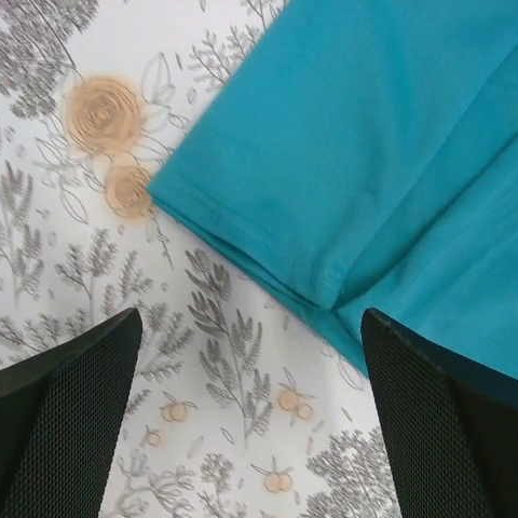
To centre the floral cloth located at 51,105 in the photo, should the floral cloth located at 51,105 be slid right or left, as seen from the camera?

Right.

Which side of the floral cloth located at 51,105 do I nudge, right or left, so it ends up closer to the middle of the image?

Left.

Which half of the frame is the worse place to drop a tool that must not touch the part of the teal cloth located at 394,159, right or left?

Right.

